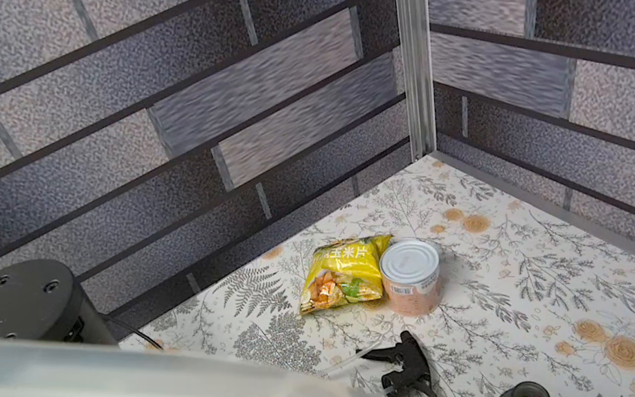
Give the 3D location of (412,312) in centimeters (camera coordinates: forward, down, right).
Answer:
(60.4, 14.1, 12.2)

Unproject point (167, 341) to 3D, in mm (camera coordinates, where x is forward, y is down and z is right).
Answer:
(662, 202, -225)

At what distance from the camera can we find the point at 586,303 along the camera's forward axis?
0.570m

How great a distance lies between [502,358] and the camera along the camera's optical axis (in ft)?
1.755

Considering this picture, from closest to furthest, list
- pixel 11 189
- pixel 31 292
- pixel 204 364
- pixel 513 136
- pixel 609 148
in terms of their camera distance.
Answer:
pixel 204 364
pixel 31 292
pixel 11 189
pixel 609 148
pixel 513 136

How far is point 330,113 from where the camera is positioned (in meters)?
0.825

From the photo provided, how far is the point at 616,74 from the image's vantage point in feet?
1.973

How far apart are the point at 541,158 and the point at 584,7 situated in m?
0.207

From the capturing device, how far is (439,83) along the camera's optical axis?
0.860 meters

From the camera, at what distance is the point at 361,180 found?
0.924 m

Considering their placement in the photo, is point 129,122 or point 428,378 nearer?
point 428,378

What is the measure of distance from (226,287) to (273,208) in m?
0.166

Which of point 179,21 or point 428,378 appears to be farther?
point 179,21

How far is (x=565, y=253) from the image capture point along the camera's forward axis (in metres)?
0.640

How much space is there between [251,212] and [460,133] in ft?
1.288

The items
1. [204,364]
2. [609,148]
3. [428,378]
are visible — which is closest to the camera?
[204,364]

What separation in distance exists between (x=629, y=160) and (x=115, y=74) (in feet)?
2.178

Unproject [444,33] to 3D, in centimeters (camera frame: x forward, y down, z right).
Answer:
(80.1, -24.0, 20.0)

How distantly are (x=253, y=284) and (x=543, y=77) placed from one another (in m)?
0.495

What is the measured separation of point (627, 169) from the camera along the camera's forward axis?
0.631 m

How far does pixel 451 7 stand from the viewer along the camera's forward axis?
0.770 meters

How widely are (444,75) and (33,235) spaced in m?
0.691
